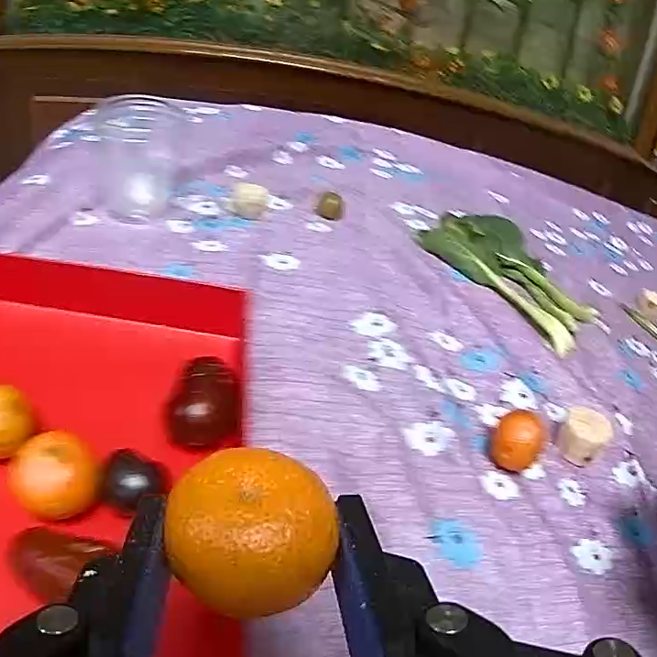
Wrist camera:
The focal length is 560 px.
**If the brown date at pixel (52, 556) and the orange tangerine at pixel (251, 531) were packed in a box in reverse order from how the photo shows them, which side would the brown date at pixel (52, 556) be on, left or right?**
right

**Is it wrong to say the brown date at pixel (52, 556) isn't to the left of the orange tangerine at pixel (251, 531)?**
yes

**If you ran a tape measure from the lens to each object, which of the orange tangerine at pixel (251, 531) or the brown date at pixel (52, 556) would give the smaller reading?**
the orange tangerine

